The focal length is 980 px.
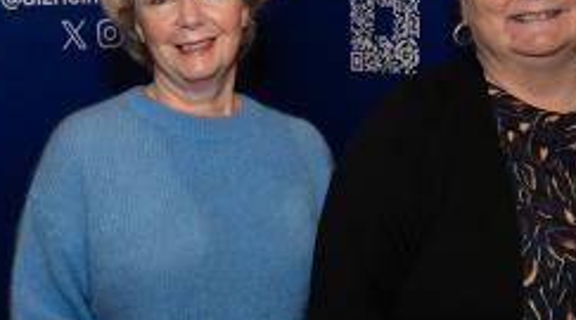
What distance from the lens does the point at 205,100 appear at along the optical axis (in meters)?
1.65

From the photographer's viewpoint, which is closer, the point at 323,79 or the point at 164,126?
the point at 164,126

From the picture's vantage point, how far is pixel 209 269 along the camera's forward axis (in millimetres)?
1515

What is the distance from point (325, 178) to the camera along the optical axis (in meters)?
1.70

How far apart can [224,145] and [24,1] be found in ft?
3.74

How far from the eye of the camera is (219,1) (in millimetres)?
1615

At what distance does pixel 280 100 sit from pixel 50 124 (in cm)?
70

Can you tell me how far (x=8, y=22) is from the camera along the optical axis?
2.49 metres

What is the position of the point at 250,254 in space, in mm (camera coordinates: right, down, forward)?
(-61, 150, 1551)

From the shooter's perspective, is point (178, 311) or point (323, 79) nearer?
point (178, 311)

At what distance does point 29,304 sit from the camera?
153cm

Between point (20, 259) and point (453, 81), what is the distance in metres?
0.74

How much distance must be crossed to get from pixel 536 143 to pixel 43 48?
1.49 meters

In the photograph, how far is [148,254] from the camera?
1.49 metres

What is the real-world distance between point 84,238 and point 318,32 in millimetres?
1384

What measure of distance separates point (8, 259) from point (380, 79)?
1.08m

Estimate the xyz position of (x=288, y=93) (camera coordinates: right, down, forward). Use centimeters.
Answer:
(0, -19, 290)

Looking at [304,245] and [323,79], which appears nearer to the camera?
[304,245]

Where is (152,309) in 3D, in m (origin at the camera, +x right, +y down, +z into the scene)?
(-0.21, 0.23, 1.50)

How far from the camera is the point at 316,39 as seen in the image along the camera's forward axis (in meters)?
2.76

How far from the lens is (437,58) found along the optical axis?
2.35 meters
